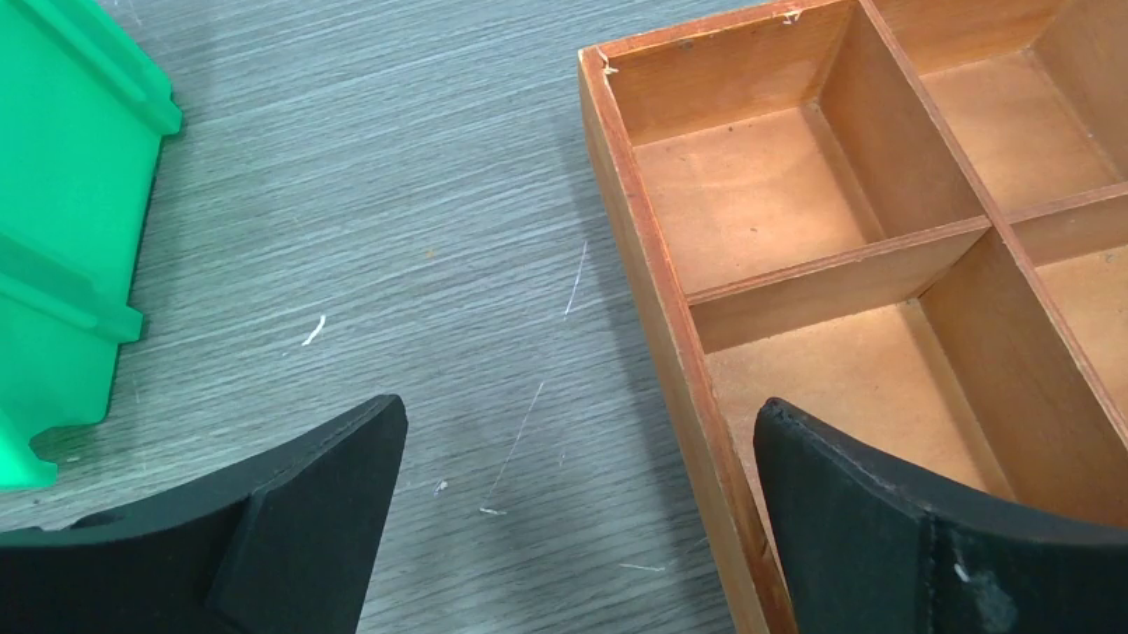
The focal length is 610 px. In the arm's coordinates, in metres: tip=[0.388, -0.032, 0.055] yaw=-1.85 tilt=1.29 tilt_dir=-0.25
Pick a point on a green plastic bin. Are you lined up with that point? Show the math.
Green plastic bin: pixel (88, 109)
Spot straight below the gripper: (587, 450)
Gap right in the picture ≈ -0.163 m
Gap up in the picture ≈ 0.106 m
Picture right, in the arm's axes = (cos(yaw), sin(yaw)) = (cos(-1.85), sin(-1.85)) = (-0.276, -0.961)
Picture up, in the arm's axes = (-sin(yaw), cos(yaw)) = (0.961, -0.276)
Move = gap right * picture right + gap up * picture up = -0.163 * (-0.276, -0.961) + 0.106 * (0.961, -0.276) = (0.147, 0.127) m
Goal = tip + move = (0.388, -0.032) + (0.147, 0.127) = (0.535, 0.095) m
Length of the move = sqrt(0.147^2 + 0.127^2) = 0.194 m
Lined up (within 0.02 m)? 0.194 >= 0.02, so no
